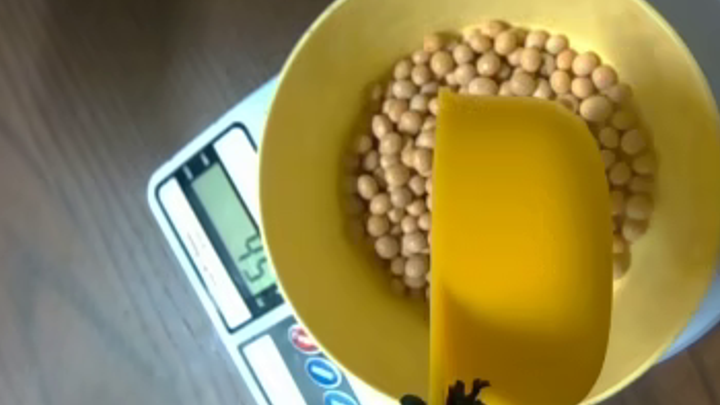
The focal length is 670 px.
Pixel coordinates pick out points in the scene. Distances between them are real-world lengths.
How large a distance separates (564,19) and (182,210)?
0.167 metres

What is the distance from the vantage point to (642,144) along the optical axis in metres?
0.180

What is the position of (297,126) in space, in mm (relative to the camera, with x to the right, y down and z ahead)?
(-17, -21, 188)

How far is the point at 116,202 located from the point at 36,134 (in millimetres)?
52

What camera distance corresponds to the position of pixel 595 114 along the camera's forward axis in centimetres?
18.4

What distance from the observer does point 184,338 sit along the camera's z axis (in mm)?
300

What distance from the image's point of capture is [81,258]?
1.038 feet

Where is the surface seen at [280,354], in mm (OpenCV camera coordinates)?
(-30, 59, 263)

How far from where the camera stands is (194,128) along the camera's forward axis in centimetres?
28.8

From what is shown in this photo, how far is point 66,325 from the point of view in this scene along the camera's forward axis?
1.061 ft

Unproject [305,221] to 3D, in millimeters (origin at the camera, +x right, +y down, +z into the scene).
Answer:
(-15, 5, 193)

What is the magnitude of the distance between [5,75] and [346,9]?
0.719 ft

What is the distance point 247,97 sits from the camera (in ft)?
0.910

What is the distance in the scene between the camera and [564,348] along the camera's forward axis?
11.0 centimetres

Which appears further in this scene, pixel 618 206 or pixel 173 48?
pixel 173 48

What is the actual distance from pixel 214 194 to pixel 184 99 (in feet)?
0.160

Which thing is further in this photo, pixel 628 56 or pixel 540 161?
pixel 628 56

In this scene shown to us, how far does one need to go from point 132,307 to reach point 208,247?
0.063 metres

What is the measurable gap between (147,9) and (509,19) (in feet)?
0.555

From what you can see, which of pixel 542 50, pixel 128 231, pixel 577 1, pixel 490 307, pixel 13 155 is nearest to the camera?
pixel 490 307

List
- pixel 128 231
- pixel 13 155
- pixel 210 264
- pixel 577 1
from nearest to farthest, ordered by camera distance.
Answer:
pixel 577 1 → pixel 210 264 → pixel 128 231 → pixel 13 155

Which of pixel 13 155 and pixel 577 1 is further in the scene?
pixel 13 155

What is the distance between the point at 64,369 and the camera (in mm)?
327
